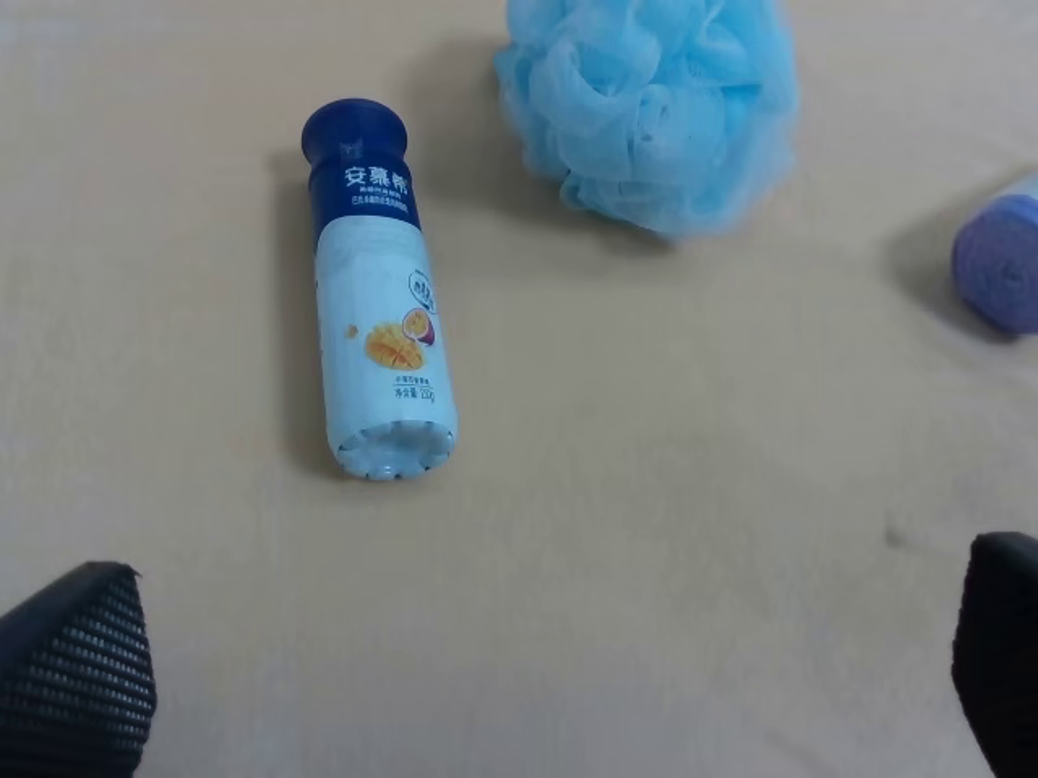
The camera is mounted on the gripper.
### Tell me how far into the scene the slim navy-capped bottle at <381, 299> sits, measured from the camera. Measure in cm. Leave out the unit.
38.7

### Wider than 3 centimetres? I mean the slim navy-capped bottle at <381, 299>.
yes

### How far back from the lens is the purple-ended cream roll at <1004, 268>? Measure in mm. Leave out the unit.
431

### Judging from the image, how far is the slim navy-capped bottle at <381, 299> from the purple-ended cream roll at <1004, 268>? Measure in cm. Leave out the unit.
26.7

